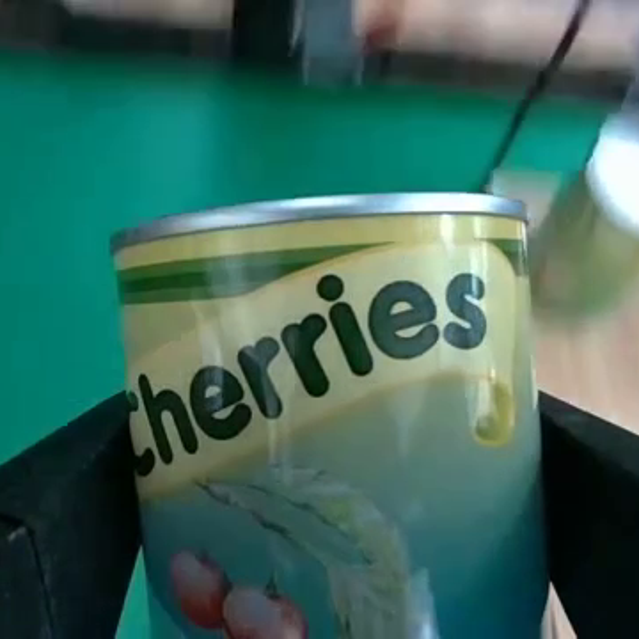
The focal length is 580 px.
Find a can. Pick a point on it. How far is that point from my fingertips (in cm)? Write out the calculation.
Where the fingertips would meet: pixel (351, 412), depth ≈ 10.9 cm
Can: pixel (331, 418), depth ≈ 6.9 cm
Forward = object depth − fingertip depth = 6.9 − 10.9 = -4.0 cm
Right of the fingertips ≈ -0.6 cm
Down from the fingertips ≈ -0.6 cm
Total distance = √(forward² + right² + down²) = √((-4.0)² + (-0.6)² + (-0.6)²) = 4.1 cm
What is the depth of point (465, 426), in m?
0.072
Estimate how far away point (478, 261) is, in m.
0.075
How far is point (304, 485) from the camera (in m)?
0.069
